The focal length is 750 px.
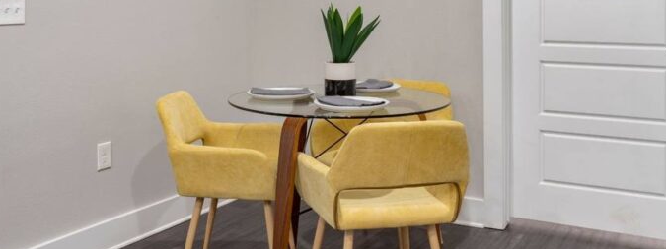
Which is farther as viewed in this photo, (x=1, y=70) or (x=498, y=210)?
(x=498, y=210)

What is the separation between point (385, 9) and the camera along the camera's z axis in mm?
3836

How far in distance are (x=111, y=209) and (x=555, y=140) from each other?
208 centimetres

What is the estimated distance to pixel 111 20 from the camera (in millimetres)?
3178

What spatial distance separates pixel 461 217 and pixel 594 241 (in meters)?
0.62

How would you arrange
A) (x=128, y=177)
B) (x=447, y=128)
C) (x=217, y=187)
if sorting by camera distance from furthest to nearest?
1. (x=128, y=177)
2. (x=217, y=187)
3. (x=447, y=128)

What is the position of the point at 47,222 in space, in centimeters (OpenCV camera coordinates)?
(-114, 39, 297)

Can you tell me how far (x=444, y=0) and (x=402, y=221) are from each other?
5.27 ft

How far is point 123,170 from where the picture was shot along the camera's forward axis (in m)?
3.34

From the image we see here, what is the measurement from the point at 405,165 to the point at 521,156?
1.58 m

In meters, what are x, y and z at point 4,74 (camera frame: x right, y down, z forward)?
(-1.21, -0.18, 2.71)

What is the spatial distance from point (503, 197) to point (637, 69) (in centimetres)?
83

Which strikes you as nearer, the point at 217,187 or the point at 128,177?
the point at 217,187

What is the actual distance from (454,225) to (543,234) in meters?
0.41

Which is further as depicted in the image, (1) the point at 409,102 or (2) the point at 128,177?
(2) the point at 128,177

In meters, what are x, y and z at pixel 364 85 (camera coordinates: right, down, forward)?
(0.13, -0.17, 3.17)

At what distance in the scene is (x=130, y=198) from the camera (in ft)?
11.1

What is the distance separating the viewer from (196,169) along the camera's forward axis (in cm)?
273

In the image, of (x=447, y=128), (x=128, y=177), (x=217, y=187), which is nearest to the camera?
(x=447, y=128)

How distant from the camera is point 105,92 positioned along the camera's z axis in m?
3.19

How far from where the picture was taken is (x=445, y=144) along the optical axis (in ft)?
7.63

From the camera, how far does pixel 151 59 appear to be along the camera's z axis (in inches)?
135

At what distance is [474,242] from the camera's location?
135 inches
